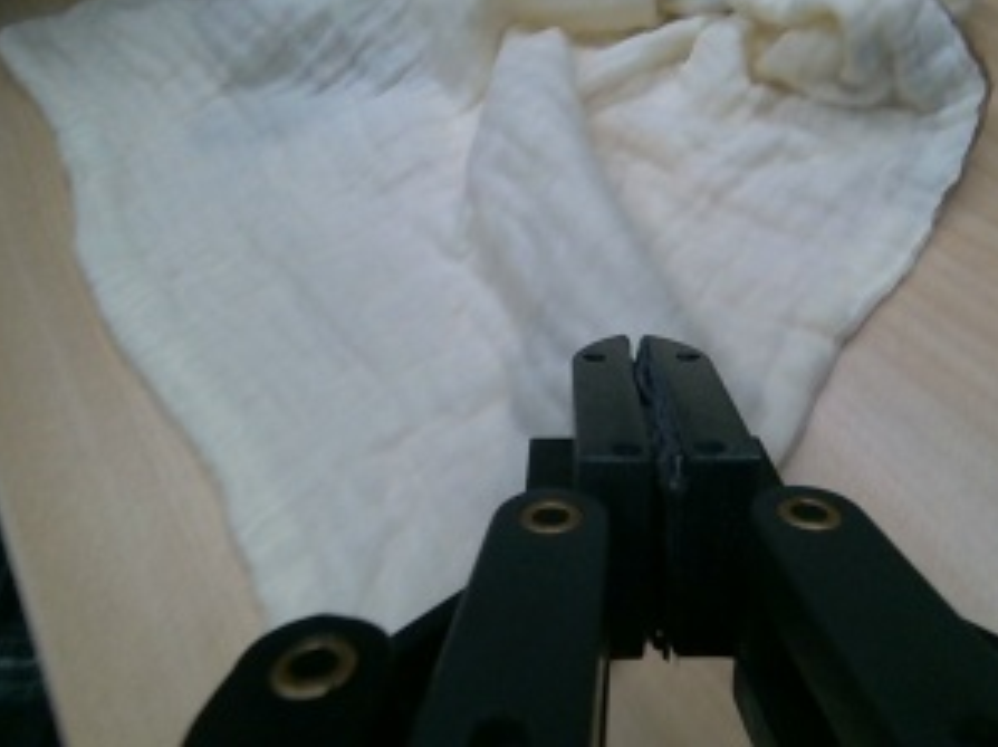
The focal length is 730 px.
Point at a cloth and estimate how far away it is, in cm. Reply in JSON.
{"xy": [447, 159], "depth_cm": 20.1}
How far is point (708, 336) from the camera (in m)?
0.164
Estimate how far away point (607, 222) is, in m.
0.174
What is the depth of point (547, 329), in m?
0.165
